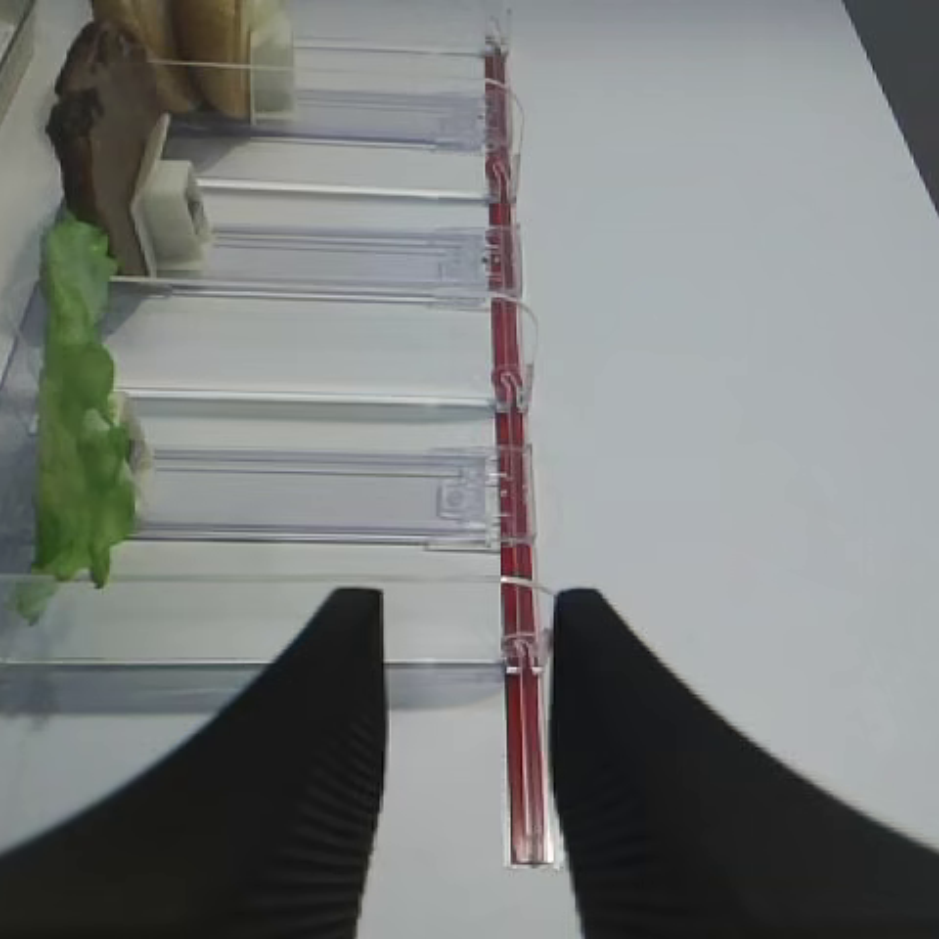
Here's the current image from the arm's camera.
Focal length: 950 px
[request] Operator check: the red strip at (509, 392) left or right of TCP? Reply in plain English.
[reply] Right, as far as I can tell.
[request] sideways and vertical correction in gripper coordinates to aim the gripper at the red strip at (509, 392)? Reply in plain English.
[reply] Move the gripper 1.5 centimeters right and 4.8 centimeters down.
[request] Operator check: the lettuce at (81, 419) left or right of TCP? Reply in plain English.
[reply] Left, as far as I can tell.
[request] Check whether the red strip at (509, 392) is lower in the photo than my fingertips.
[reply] No.
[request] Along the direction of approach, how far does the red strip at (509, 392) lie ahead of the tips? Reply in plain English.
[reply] Roughly 23.9 centimeters.
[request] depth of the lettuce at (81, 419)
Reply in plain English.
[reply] The lettuce at (81, 419) sits about 23.8 centimeters away.
